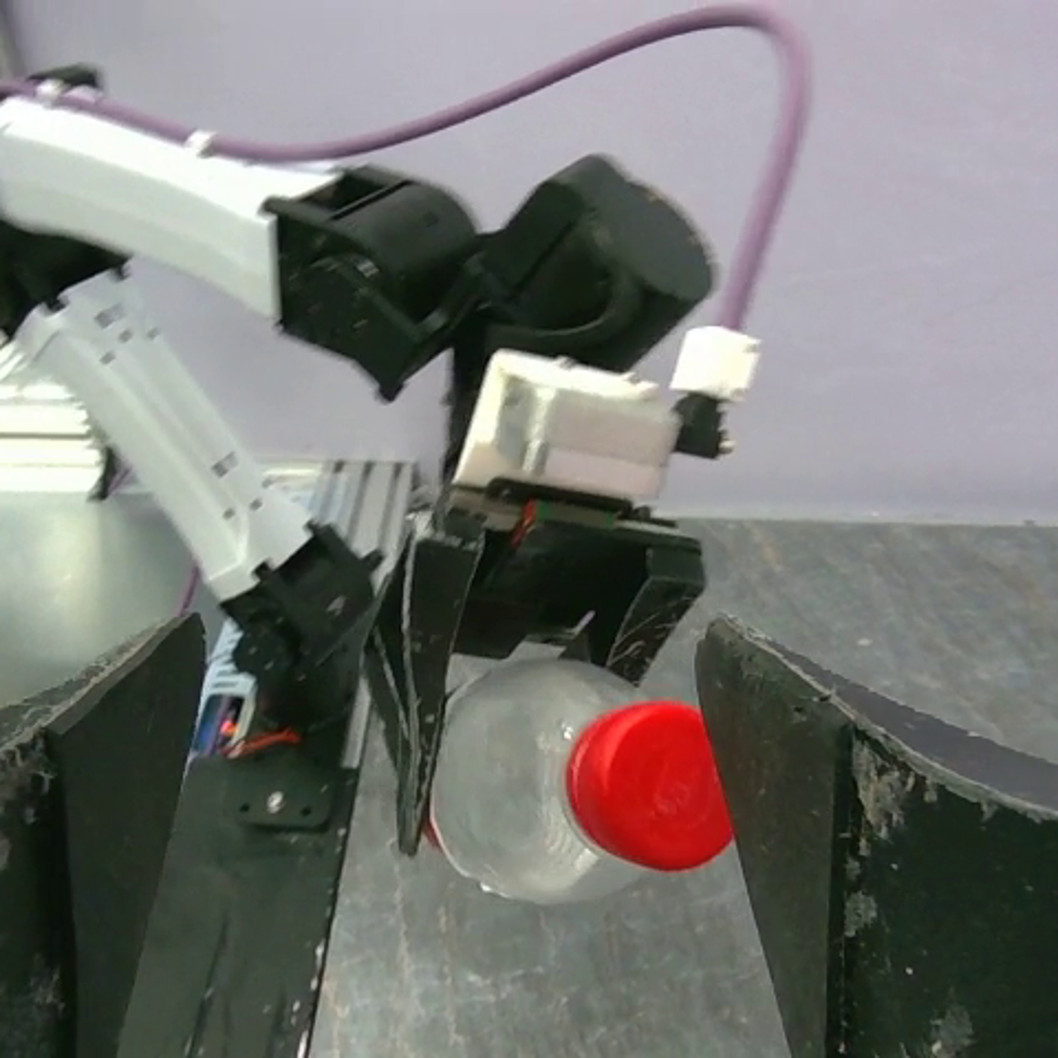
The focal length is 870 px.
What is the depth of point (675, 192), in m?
0.686
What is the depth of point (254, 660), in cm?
53.9
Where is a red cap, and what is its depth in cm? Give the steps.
Position in the image: (644, 781)
Edges: (622, 707), (666, 869)
Apparent size = sqrt((666 - 622)**2 + (869 - 707)**2) = 168 px
True size ~ 3.1 cm
Distance from the camera = focal length * true size / apparent size = 870 * 3.1 / 168 = 16.1 cm
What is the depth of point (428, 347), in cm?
33.9
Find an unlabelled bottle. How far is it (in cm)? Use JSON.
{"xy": [576, 787], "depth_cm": 17.2}
